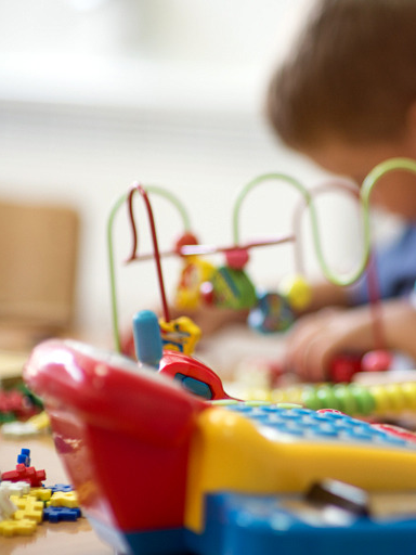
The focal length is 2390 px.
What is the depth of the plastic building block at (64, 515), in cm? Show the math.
Opposite edges: (43, 514), (80, 516)
Real size ≈ 2.4 cm
Size in the image = √((80 - 43)² + (516 - 514)²) = 37 px
Distance = focal length · real size / size in the image = 2390 · 2.4 / 37 = 155.0 cm
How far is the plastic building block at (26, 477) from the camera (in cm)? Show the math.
Opposite edges: (4, 472), (45, 480)
Real size ≈ 2.8 cm
Size in the image = √((45 - 4)² + (480 - 472)²) = 42 px
Distance = focal length · real size / size in the image = 2390 · 2.8 / 42 = 159.3 cm
